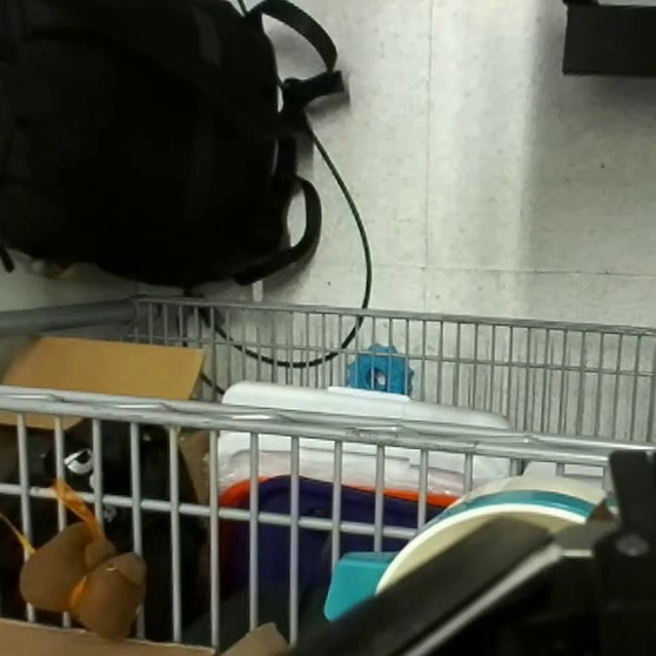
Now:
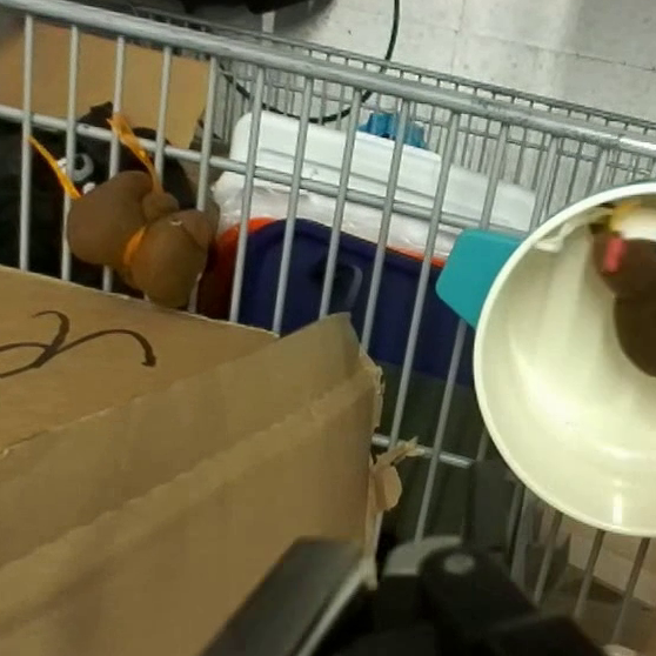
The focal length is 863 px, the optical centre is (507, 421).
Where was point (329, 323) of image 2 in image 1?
[250, 642]
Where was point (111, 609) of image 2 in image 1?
out of view
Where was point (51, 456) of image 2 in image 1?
out of view
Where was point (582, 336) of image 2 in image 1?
hidden
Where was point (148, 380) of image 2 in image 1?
out of view
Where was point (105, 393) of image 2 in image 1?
out of view
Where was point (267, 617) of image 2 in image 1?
on the gripper
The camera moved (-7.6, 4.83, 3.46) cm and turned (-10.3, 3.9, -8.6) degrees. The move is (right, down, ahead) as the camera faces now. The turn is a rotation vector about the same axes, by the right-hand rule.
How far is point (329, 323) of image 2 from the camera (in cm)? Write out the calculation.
Match in image 1: (250, 642)
Lens distortion: small
Corrected for the turn = (250, 642) rotated by (10.3, -3.9, 8.6) degrees = (173, 441)
Disparity in x = 173 - 329 = -156 px
Pixels from centre = 173 - 507 = -334 px
Depth = (focal length * move right - pixels from centre * move ahead) / disparity = (863 * (-7.6) - (-334) * 3.46) / (-156) = (-6558.8 - (-1155.64)) / (-156) = -5403.16 / (-156) = 34.6 cm
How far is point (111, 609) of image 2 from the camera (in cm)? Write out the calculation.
Match in image 1: out of view, so can't triangulate
Depth by eye: about 23.9 cm
